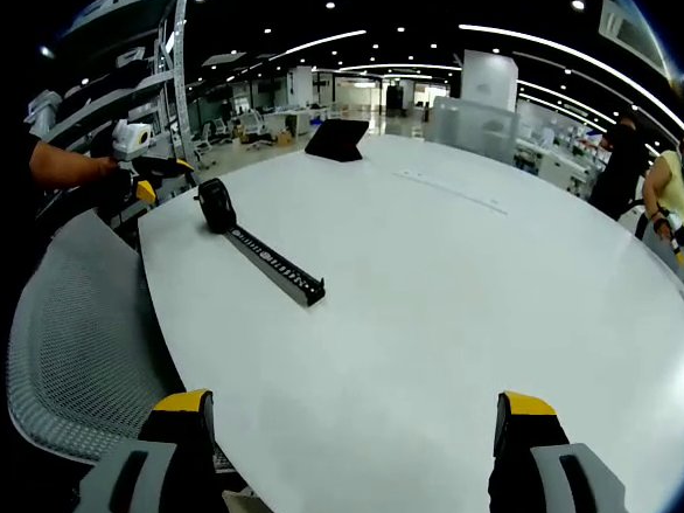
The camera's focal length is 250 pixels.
[INFO] the tape measure near (x=215, y=203) z distance from camera: 371 mm
[INFO] nearer of point (x=235, y=151) and point (x=509, y=115): point (x=509, y=115)
[INFO] farther-by point (x=392, y=356) vs point (x=473, y=437): 69 mm
[INFO] point (x=229, y=267) camera distance: 315 mm
